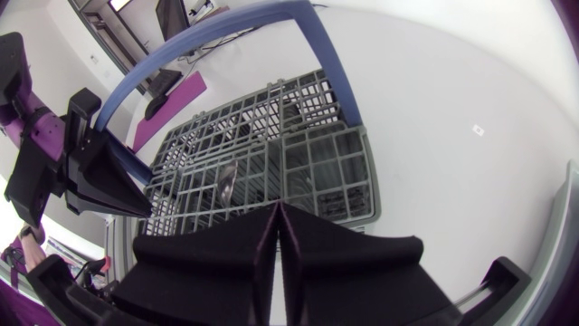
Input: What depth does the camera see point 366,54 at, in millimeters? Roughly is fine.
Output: 373 millimeters
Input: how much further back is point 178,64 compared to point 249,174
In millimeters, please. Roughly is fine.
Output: 898 millimeters
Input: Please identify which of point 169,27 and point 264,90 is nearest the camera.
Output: point 264,90
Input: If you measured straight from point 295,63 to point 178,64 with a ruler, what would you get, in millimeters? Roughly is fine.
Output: 920 millimeters
